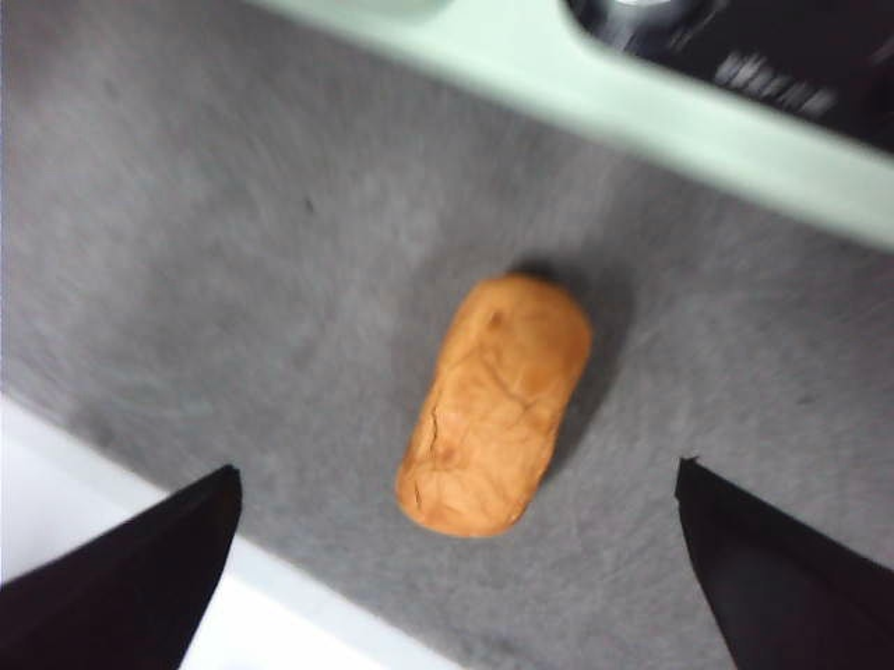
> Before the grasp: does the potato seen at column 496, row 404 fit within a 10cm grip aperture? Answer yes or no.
yes
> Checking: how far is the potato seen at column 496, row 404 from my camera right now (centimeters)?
19.6cm
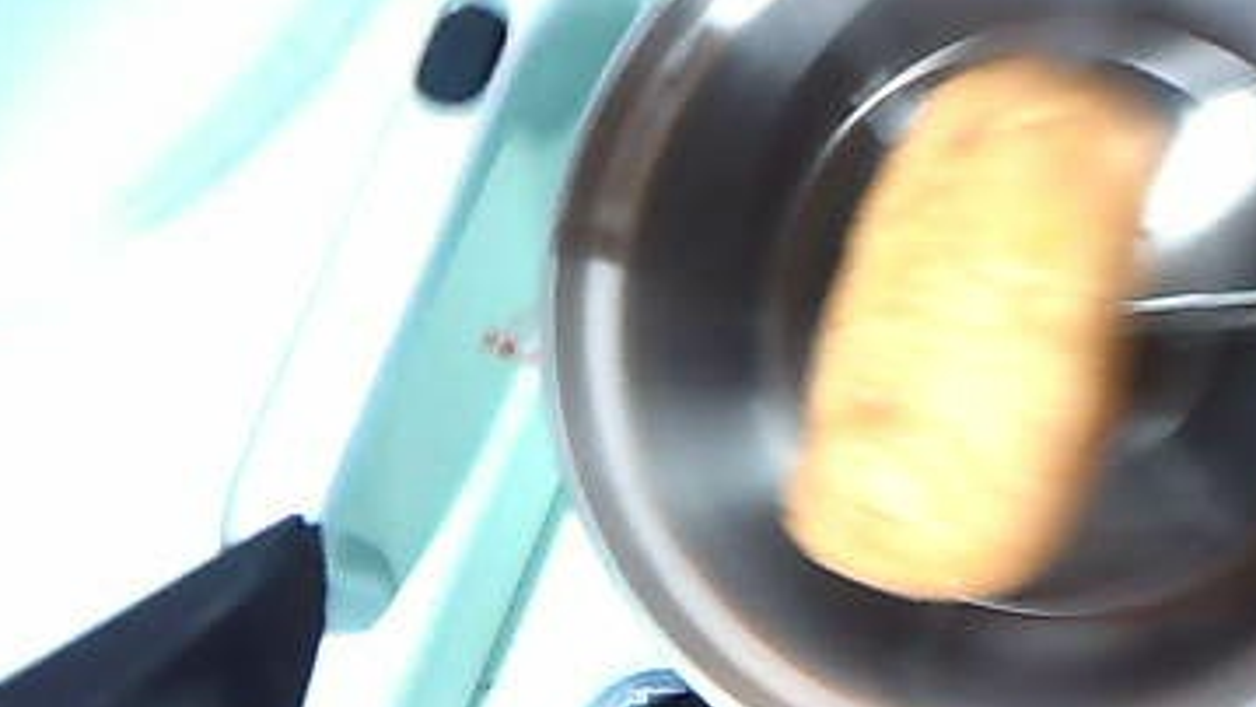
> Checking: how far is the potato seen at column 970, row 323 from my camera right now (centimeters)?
25.4cm
